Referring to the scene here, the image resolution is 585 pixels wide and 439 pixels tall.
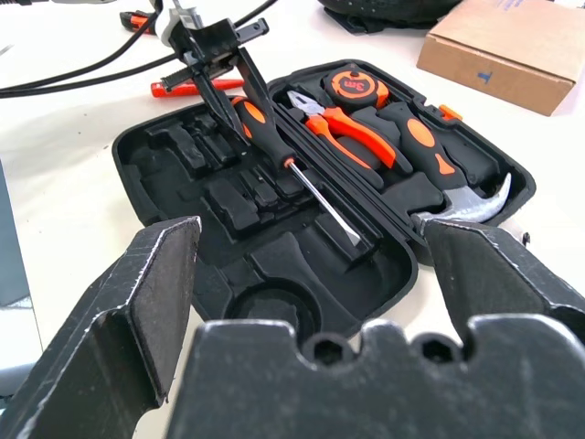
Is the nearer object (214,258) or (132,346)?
(132,346)

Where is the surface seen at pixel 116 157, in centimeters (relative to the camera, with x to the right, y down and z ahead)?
(-13.8, -4.7, 28.6)

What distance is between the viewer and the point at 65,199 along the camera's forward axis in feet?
0.964

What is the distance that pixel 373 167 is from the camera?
31.3 centimetres

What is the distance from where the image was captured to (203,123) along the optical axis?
1.072 ft

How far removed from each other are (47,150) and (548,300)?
38.6 cm

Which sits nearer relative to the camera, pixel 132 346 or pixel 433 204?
pixel 132 346

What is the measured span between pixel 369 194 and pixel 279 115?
0.117 metres

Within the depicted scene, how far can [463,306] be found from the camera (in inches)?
3.25

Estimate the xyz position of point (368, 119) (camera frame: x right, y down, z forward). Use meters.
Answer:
(0.072, -0.091, 0.341)

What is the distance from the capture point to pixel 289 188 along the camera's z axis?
28.3 centimetres

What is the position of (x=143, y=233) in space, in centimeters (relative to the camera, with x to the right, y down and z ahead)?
(-3.1, 0.3, 7.6)

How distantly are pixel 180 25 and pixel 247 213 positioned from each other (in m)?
0.155

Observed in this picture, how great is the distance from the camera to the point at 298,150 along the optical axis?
0.311 m

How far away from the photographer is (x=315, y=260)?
0.835 feet

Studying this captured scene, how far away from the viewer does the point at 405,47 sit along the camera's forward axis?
505mm

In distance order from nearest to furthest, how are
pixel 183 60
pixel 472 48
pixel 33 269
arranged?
pixel 33 269, pixel 183 60, pixel 472 48

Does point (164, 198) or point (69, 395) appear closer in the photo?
point (69, 395)

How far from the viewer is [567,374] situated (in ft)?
0.143

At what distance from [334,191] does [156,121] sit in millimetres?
166

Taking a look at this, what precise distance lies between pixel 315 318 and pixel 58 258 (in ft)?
0.621

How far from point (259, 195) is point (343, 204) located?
0.211ft

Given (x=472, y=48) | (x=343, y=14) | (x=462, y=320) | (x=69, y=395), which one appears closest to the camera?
(x=69, y=395)
